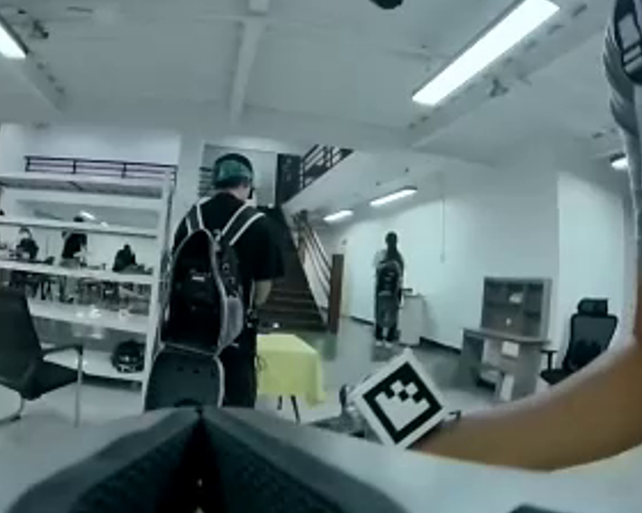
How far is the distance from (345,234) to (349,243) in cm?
20.0

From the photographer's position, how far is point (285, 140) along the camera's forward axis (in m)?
3.50

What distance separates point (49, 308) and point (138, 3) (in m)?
2.56

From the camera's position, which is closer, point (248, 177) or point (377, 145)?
point (248, 177)

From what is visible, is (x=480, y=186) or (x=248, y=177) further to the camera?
(x=480, y=186)

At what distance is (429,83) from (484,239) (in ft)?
8.25

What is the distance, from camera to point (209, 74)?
263.7cm

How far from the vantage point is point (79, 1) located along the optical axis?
58.61 inches

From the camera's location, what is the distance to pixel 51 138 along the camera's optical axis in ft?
16.65

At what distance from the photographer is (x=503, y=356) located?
3.53 metres

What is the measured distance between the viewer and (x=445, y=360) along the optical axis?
13.999 ft

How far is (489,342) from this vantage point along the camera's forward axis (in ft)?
12.50

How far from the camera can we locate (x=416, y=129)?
11.811 ft

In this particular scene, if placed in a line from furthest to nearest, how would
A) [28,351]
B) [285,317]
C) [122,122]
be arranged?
[285,317] → [122,122] → [28,351]

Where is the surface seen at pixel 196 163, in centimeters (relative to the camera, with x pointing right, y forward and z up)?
(-116.0, 309.3, 90.7)

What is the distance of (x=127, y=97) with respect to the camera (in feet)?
9.34

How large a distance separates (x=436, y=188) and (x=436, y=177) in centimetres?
15.9

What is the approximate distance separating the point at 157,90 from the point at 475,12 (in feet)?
8.76

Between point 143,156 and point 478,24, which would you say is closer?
point 478,24

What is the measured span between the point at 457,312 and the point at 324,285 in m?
1.82

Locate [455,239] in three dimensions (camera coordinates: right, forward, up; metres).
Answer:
(1.742, 4.663, 0.209)

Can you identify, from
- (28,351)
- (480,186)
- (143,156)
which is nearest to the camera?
(28,351)

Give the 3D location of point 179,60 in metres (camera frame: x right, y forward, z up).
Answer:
(-1.044, 2.385, 1.613)
